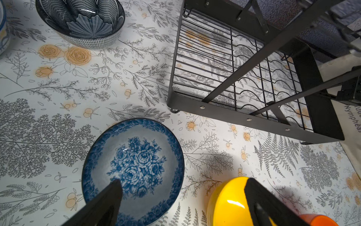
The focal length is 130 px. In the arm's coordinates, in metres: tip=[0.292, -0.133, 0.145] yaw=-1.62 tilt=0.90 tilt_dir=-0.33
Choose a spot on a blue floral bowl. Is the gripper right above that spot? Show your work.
Blue floral bowl: at (135, 162)
Where the gripper would land: (157, 175)
Gap right in the image ≈ -0.036 m
Gap up in the image ≈ 0.017 m
Image right, in the arm's axes = (cos(yaw), sin(yaw)) = (cos(-1.62), sin(-1.62)) = (-0.049, -0.999)
Image up, in the arm's axes = (-sin(yaw), cos(yaw)) = (0.999, -0.049)
Move = gap right × image right + gap up × image up = -0.036 × (-0.049, -0.999) + 0.017 × (0.999, -0.049) = (0.019, 0.035) m
Target = tip + move = (0.292, -0.133) + (0.019, 0.035) = (0.311, -0.098) m
Length of the move = √(0.019² + 0.035²) = 0.040 m
Lined up (within 0.02 m)? 0.040 ≥ 0.02, so no
